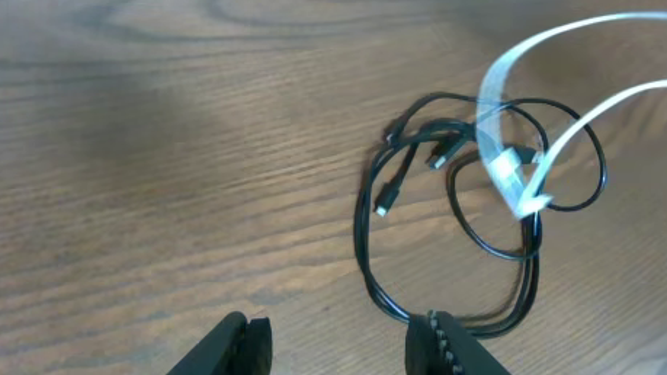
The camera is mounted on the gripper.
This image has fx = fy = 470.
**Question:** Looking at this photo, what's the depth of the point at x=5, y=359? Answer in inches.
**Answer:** 10.6 in.

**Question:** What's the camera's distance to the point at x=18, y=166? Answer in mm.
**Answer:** 304 mm.

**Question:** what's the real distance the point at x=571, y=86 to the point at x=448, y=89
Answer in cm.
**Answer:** 16.0 cm.

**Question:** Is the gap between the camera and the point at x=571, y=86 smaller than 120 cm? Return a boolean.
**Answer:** True

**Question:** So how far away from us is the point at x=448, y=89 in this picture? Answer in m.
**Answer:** 0.442 m.

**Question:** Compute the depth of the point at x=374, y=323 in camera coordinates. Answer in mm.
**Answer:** 342 mm.

